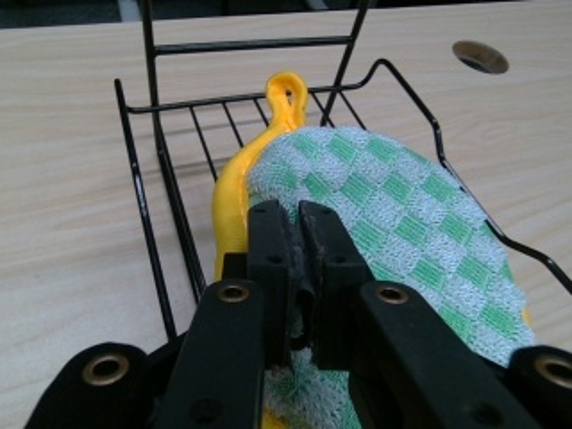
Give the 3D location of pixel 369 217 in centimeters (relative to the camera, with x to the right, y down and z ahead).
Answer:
(3.0, 0.1, 14.2)

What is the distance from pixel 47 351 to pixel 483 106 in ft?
1.069

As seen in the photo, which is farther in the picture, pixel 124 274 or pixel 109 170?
pixel 109 170

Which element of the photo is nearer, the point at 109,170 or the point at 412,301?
the point at 412,301

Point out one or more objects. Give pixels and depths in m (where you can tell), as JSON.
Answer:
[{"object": "round scrubber", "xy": [403, 222], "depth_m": 0.145}, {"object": "curved rim wire", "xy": [440, 142]}]

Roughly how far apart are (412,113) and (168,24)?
0.197m

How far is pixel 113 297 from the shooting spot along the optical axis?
168 millimetres

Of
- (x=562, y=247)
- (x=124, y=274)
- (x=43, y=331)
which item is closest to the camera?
(x=43, y=331)

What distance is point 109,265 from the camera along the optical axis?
176mm

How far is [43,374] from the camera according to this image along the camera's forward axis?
145mm

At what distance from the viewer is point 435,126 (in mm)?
193

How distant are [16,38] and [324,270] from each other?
0.293 metres

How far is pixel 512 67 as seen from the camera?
0.353m

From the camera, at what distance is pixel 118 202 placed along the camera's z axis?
19.6 centimetres

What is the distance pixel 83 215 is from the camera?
18.8 centimetres

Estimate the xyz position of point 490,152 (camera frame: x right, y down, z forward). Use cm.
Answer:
(14.0, -4.2, 27.7)

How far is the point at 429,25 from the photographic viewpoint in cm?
37.0

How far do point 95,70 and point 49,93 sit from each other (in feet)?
0.116
